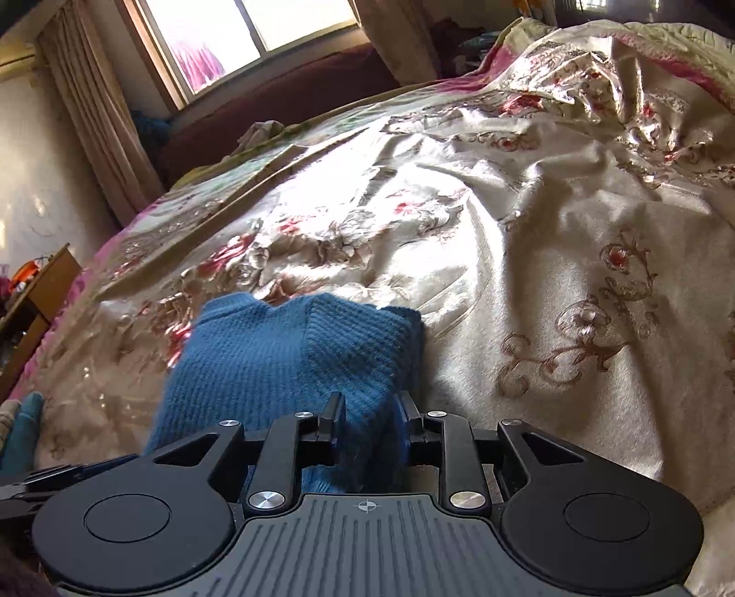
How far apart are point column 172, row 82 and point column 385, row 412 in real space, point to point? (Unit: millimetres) 2656 mm
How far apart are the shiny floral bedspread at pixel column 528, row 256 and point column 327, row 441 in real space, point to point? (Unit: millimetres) 205 mm
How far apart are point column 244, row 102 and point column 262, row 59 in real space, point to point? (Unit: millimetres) 340 mm
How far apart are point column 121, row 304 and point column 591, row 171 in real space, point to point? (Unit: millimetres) 723 mm
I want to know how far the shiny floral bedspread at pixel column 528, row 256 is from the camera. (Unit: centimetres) 22.8 cm
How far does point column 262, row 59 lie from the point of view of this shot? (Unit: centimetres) 162.0 cm
